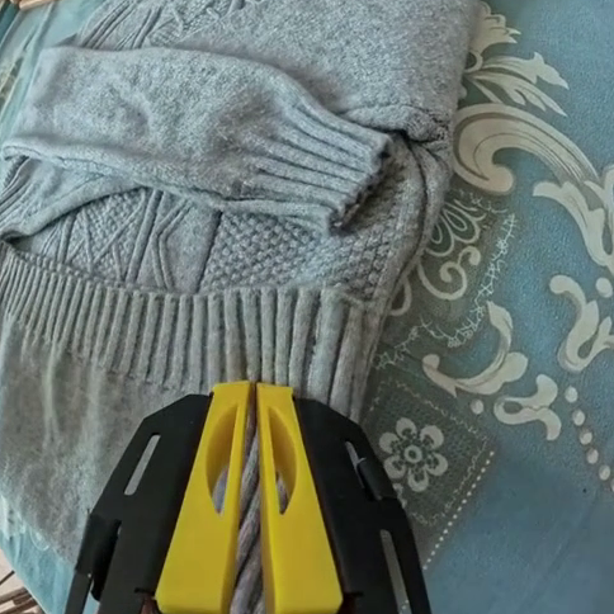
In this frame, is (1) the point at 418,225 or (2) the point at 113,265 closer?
(1) the point at 418,225

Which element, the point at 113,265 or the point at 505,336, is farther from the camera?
the point at 113,265

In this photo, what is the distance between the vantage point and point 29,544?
0.252 metres

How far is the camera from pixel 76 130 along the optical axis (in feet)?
0.958

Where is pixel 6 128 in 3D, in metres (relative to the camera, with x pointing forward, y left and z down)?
(0.421, 0.458, -0.329)

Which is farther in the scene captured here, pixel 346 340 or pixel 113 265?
pixel 113 265

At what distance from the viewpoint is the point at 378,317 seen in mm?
192

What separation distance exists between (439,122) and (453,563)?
247mm

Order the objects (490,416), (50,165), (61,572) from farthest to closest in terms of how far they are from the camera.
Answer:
(50,165) > (61,572) > (490,416)

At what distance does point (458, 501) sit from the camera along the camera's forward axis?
0.170 m

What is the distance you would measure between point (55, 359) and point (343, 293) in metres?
0.257

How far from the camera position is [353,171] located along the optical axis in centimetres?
19.4

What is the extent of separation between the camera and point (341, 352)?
0.184 meters

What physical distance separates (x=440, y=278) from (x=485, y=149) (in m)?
0.092

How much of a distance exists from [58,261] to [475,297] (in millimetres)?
344

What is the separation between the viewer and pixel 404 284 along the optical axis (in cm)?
20.6

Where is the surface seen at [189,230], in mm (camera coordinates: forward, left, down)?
(244, 81, -57)

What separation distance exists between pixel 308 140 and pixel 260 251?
2.95 inches

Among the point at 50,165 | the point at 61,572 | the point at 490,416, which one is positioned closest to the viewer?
the point at 490,416

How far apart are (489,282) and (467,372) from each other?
5.2 centimetres

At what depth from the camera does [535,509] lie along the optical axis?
0.156 metres

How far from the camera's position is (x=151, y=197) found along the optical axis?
0.864ft

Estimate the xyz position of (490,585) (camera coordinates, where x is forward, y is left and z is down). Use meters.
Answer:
(0.151, -0.117, 0.151)
